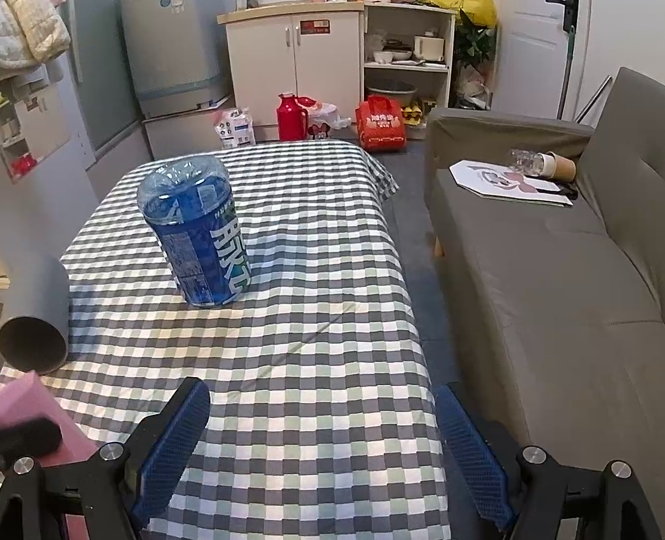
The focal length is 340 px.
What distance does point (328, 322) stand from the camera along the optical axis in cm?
25.8

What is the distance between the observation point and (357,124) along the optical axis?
1715mm

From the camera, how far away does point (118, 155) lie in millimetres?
1511

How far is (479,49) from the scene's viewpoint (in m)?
1.506

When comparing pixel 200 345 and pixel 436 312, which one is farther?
pixel 436 312

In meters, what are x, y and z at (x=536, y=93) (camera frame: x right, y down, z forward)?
(0.965, -0.851, 1.246)

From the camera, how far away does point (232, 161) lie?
0.485 metres

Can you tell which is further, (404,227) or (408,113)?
(408,113)

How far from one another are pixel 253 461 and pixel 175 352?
0.109 meters

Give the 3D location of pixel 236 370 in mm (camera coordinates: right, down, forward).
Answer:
(-68, 71, 229)

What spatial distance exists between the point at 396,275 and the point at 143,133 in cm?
205.2

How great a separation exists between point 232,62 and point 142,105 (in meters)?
0.591

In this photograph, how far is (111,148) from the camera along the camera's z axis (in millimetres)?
1454

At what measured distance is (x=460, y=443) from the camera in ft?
0.287

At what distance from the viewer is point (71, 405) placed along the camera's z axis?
7.75 inches

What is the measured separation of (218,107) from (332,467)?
1.934m

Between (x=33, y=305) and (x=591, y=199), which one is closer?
(x=33, y=305)

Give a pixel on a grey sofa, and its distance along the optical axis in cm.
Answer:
[600,307], 51.8 cm

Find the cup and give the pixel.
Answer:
[24, 396]
